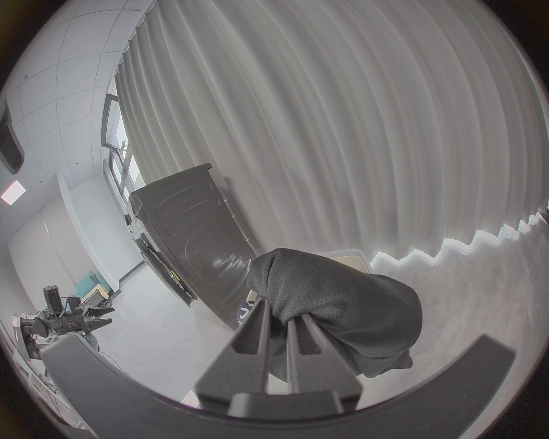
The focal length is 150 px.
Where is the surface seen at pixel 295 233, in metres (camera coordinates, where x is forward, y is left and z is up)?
(0.889, -0.126, -0.087)

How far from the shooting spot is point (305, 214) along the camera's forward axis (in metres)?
0.846

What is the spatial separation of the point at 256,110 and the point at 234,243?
69.6 cm

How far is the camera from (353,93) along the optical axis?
0.439 meters

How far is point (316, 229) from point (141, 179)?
6.087ft

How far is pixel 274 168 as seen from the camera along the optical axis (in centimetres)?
75.4

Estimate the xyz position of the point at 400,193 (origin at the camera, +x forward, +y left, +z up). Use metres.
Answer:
(0.515, -0.538, 0.109)

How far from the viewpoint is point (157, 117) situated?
2.593 ft

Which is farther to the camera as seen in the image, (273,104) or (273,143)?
(273,143)

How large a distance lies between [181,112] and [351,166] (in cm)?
105.2

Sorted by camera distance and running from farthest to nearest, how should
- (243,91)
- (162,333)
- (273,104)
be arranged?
(162,333)
(243,91)
(273,104)

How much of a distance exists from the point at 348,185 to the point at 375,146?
0.674 ft

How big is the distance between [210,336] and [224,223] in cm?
70.3

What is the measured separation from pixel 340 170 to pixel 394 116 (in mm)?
320

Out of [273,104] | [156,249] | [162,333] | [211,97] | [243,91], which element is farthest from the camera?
[162,333]

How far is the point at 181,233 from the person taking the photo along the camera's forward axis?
532 mm

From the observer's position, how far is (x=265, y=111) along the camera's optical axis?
62.9cm

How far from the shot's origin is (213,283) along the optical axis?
60.7cm

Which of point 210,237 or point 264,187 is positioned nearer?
point 210,237

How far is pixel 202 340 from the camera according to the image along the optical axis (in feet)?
2.284

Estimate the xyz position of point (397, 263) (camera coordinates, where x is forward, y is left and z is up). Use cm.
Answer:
(65.5, -67.0, -24.0)

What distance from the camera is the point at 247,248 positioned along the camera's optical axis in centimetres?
81.8
